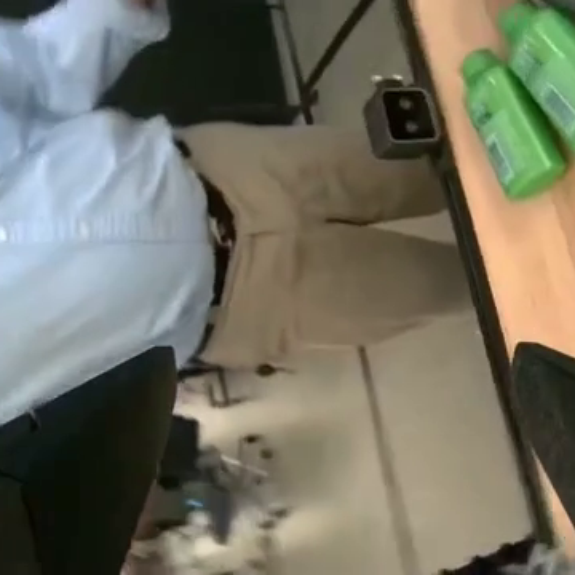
### Relative to the gripper's current aim, how far over and up or down is the green bottles at (x=550, y=87)?
Aiming the tool tip at the green bottles at (x=550, y=87) without moving forward requires 4.6 inches to the right and 2.3 inches up.

### How much further along its pointing direction must the tool tip go to reach the level of the green bottles at (x=550, y=87)?
The forward offset of the green bottles at (x=550, y=87) from the gripper's fingertips along the approach axis is 7.7 inches.

